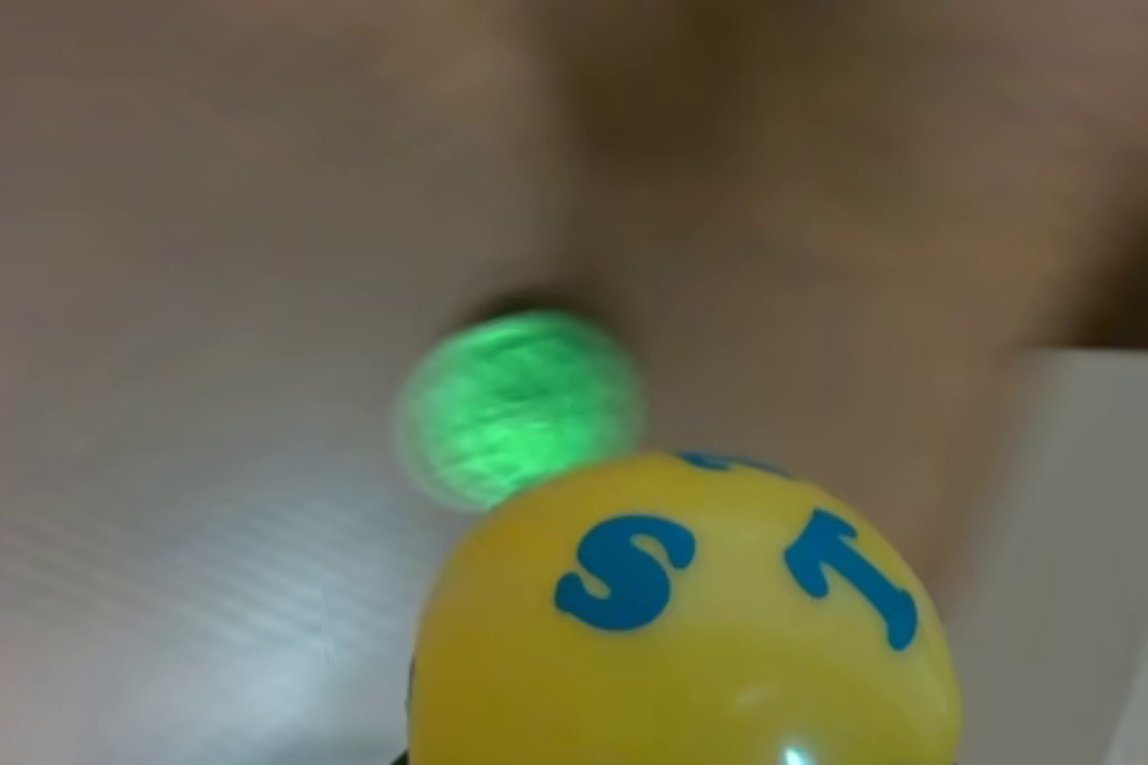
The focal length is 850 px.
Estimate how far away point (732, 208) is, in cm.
25.6
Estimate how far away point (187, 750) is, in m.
0.25
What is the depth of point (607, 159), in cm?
24.7
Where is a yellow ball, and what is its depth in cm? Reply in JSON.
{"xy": [685, 688], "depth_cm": 6.4}
